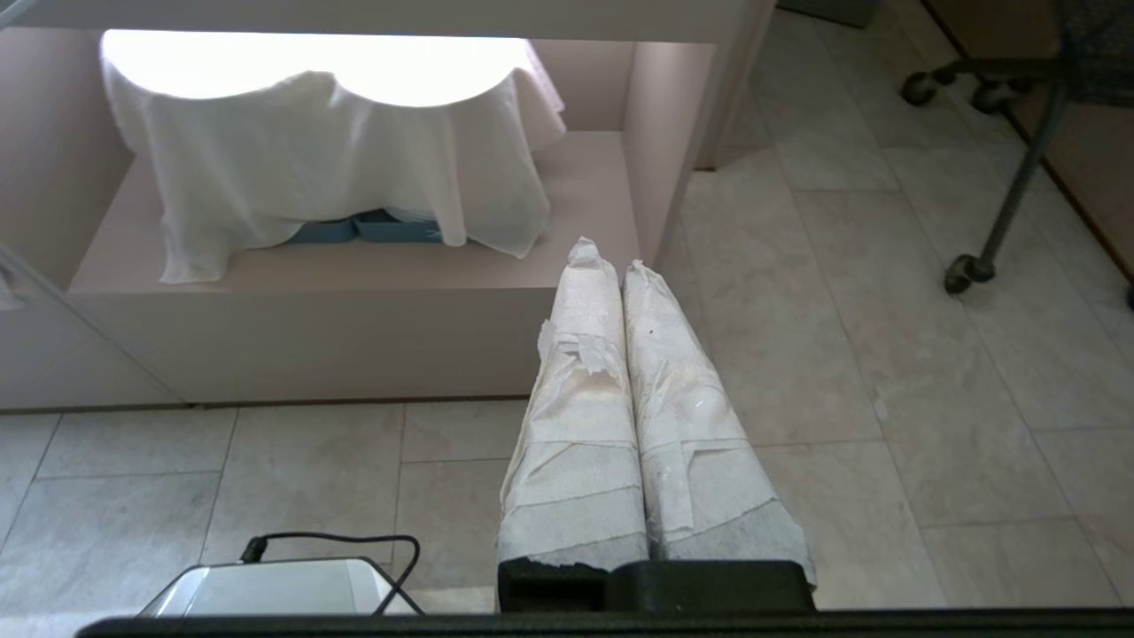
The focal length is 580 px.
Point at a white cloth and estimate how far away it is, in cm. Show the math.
Pixel: (297, 129)
Edges: (146, 156), (533, 164)
Size in the image = √((533 - 146)² + (164 - 156)²) = 387 px
Real size ≈ 48.7 cm
Depth = focal length · real size / size in the image = 580 · 48.7 / 387 = 73.0 cm
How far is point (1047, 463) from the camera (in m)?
1.206
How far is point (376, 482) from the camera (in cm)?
109.2
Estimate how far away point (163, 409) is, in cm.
113.0
